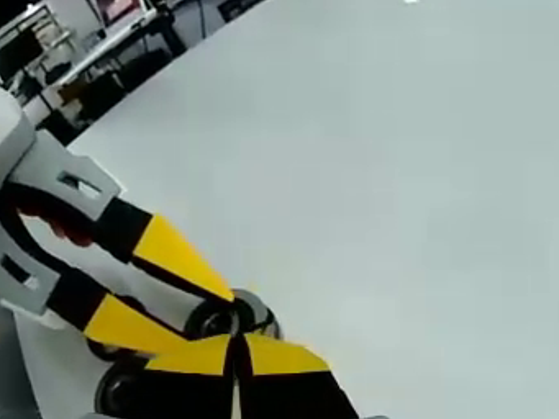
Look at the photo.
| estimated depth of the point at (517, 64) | 0.209 meters |
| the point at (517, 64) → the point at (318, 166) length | 0.184 meters |
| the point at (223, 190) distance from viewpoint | 0.246 meters |
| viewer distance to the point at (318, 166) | 0.223 meters |
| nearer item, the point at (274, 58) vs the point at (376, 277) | the point at (376, 277) |
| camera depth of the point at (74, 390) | 0.158 meters |
